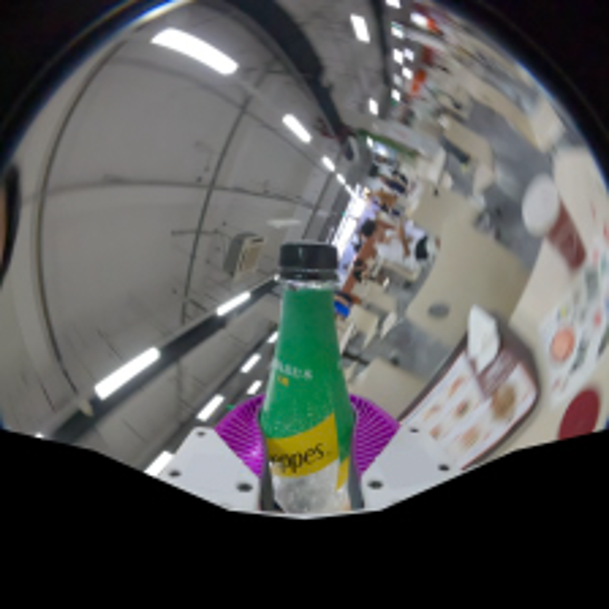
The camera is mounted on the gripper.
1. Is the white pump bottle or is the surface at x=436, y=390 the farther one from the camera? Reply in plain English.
I'd need a view that shows the white pump bottle, and this one doesn't.
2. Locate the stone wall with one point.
I can't tell, because I don't see any stone wall.
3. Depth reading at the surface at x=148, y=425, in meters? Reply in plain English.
The range from the camera to the surface at x=148, y=425 is 4.1 m.
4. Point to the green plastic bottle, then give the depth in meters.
x=305, y=381, 0.1 m
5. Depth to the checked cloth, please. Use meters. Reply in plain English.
I can't find the checked cloth in this picture.
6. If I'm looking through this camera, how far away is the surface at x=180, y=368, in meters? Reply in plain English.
The scene depth at the surface at x=180, y=368 is 4.7 m.
